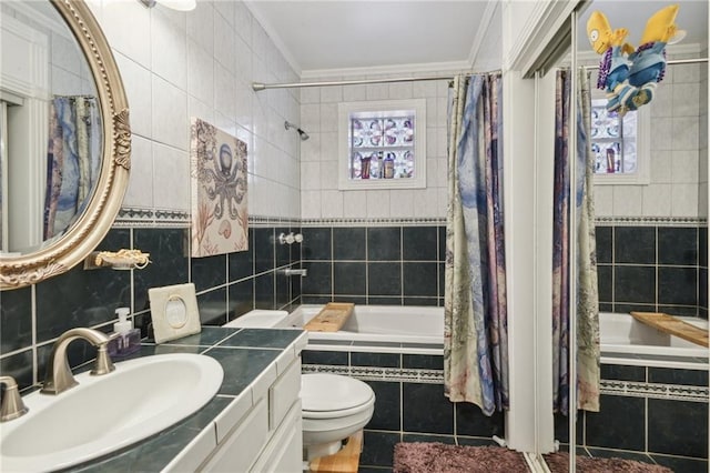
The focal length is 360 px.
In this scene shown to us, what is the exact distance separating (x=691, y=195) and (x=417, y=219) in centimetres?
238

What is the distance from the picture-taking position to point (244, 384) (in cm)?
87

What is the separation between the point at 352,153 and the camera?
3336mm

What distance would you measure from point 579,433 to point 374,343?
1052 mm

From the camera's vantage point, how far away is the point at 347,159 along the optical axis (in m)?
3.28

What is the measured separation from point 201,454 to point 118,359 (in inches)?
22.5

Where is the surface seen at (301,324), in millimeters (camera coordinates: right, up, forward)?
(-447, -732, 2988)

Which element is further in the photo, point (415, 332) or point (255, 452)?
point (415, 332)

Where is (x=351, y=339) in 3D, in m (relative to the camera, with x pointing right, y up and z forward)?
(-0.02, -0.63, 2.20)

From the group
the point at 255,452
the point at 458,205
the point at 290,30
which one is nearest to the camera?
the point at 255,452

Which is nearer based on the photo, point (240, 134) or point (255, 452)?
point (255, 452)

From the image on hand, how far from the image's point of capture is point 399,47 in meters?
2.85

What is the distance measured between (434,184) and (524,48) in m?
1.62

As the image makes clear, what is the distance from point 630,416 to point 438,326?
1843 mm

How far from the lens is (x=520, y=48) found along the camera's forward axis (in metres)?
1.63

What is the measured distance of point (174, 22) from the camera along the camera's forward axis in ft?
4.80

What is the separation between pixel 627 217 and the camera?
111 cm

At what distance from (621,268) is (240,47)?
7.08 ft

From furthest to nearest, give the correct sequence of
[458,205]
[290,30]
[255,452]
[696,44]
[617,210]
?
[290,30], [458,205], [617,210], [255,452], [696,44]

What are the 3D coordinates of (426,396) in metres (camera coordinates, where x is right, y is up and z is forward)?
(0.40, -0.90, 2.03)

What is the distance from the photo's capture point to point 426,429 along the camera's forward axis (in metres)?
2.03

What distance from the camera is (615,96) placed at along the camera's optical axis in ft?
3.50

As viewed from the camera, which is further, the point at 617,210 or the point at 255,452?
the point at 617,210
